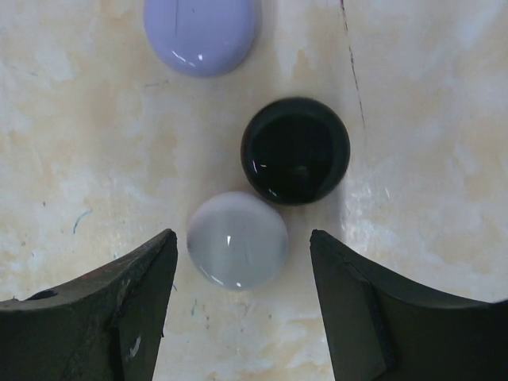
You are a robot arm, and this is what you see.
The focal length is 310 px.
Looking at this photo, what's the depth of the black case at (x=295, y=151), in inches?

Close to 5.3 inches.

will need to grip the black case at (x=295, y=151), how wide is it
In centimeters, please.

Around 4.8 centimeters across.

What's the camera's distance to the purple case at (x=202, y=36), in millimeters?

It's roughly 132 millimeters from the lens.

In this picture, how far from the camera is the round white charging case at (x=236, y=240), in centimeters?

Maybe 14.5 centimeters.

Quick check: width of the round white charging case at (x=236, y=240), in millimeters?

It measures about 48 millimeters.

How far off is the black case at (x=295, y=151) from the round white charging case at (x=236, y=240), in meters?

Around 0.049 meters.

